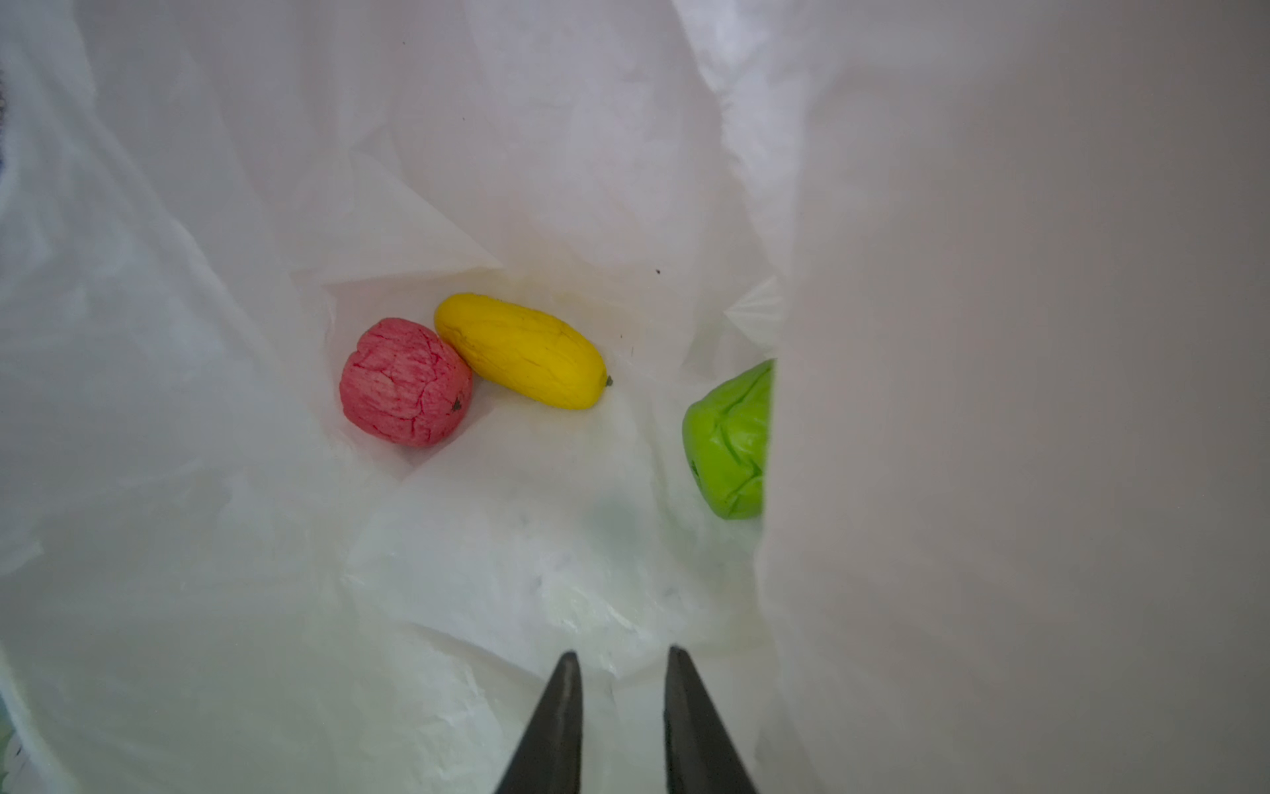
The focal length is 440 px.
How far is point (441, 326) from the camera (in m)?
0.288
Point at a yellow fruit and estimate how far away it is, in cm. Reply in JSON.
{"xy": [523, 351], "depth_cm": 27.2}
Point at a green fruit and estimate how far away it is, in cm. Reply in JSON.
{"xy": [731, 441], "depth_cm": 23.1}
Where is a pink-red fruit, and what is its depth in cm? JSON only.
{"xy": [405, 381], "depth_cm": 24.2}
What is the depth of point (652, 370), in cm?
30.1
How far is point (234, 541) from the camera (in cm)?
25.8
